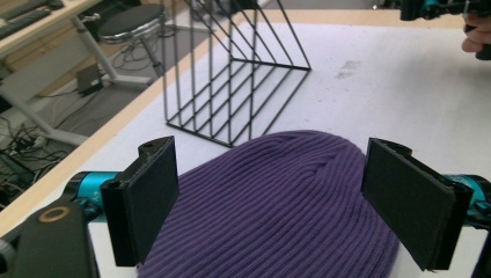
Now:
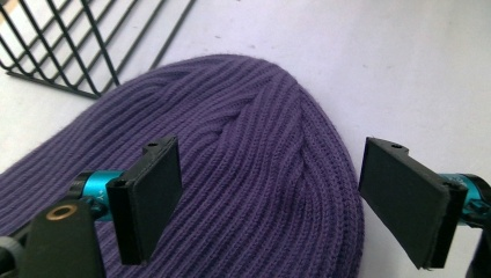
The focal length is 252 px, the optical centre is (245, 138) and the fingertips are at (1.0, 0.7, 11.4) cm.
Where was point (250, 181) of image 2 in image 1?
[332, 199]
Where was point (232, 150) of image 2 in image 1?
[322, 182]
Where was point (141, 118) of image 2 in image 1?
[266, 158]
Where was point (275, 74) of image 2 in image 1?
[348, 144]
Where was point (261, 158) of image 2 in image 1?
[340, 187]
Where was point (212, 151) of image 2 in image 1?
[311, 180]
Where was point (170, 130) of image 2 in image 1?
[284, 167]
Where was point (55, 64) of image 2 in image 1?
[197, 122]
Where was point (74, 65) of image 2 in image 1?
[212, 124]
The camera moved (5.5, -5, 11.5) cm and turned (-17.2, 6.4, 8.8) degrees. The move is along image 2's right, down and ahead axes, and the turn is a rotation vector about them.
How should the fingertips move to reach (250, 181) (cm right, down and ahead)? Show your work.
In image 1: (332, 199)
Lens distortion: small
With the camera's turn undone = (332, 199) rotated by (17.2, -6.4, -8.8) degrees = (302, 111)
Parallax in y = 111 - 181 = -70 px
Pixels from centre = 111 - 138 = -27 px
Depth = (focal length · move down - pixels from centre · move ahead) / parallax = (252 · (-5) - (-27) · 11.5) / (-70) = (-1260 - (-310.5)) / (-70) = -949.5 / (-70) = 13.6 cm
Right of the camera = (x - centre x) · depth / focal length = (250 - 245) · 13.6 / 252 = 0.3 cm
Down from the camera = (y - centre y) · depth / focal length = (181 - 138) · 13.6 / 252 = 2.3 cm
From the fingertips = (right, down, depth) - fingertips = (0.3, 2.3, 13.6) - (1.0, 0.7, 11.4) = (-0.7, 1.6, 2.2) cm
If I closed now, would that point be between the fingertips? no
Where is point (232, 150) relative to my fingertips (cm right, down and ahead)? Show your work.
In image 1: (322, 182)
Lens distortion: small
With the camera's turn undone = (322, 182) rotated by (17.2, -6.4, -8.8) degrees = (292, 96)
Parallax in x = 292 - 232 = 60 px
Pixels from centre = 292 - 245 = 47 px
Depth = (focal length · move right - pixels from centre · move ahead) / parallax = (252 · 5.5 - 47 · 11.5) / 60 = (1386 - 540.5) / 60 = 845.5 / 60 = 14.1 cm
Right of the camera = (x - centre x) · depth / focal length = (232 - 245) · 14.1 / 252 = -0.7 cm
Down from the camera = (y - centre y) · depth / focal length = (150 - 138) · 14.1 / 252 = 0.7 cm
From the fingertips = (right, down, depth) - fingertips = (-0.7, 0.7, 14.1) - (1.0, 0.7, 11.4) = (-1.7, 0.0, 2.7) cm
If I closed now, would that point be between the fingertips? no
